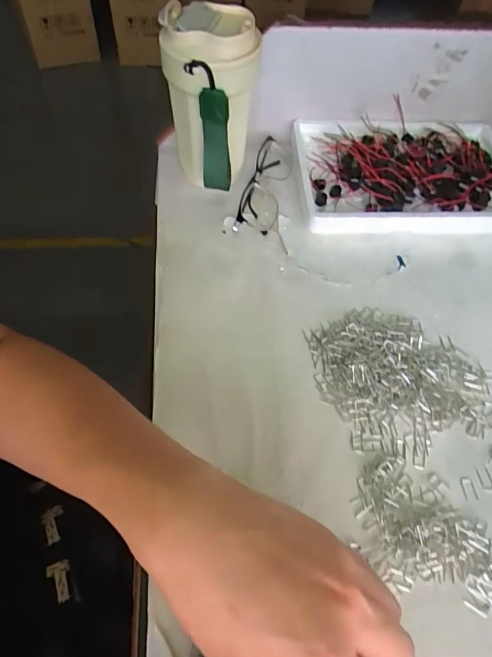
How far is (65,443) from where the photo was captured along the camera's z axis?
0.862ft

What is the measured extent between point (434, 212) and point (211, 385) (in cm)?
29.1

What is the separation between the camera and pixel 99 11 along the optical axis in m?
1.637

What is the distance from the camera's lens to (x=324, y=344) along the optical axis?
0.384 metres

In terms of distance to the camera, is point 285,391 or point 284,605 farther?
point 285,391

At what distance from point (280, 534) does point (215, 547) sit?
0.105 feet

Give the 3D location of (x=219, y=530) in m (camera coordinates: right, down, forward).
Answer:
(-0.012, 0.093, 0.206)

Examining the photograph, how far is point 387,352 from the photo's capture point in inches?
14.65

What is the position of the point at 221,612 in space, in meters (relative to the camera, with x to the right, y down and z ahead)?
(-0.011, 0.121, 0.192)

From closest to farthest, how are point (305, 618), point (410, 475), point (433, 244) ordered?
point (305, 618) → point (410, 475) → point (433, 244)

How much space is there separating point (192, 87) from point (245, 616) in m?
0.381

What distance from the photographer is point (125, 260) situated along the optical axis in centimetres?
142.1

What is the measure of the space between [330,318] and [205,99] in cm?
21.8

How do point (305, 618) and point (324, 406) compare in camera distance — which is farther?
point (324, 406)

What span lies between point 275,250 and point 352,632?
32.5cm

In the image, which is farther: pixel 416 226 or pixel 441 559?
pixel 416 226

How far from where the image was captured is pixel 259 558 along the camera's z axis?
0.200m

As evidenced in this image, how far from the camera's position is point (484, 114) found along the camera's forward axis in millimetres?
538

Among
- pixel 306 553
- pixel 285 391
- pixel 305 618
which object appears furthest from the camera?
pixel 285 391

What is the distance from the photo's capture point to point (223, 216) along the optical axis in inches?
18.11

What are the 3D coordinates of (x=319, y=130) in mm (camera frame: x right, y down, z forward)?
(84, -229, 515)

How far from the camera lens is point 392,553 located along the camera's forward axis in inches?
11.63

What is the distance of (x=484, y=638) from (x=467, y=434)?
133 mm
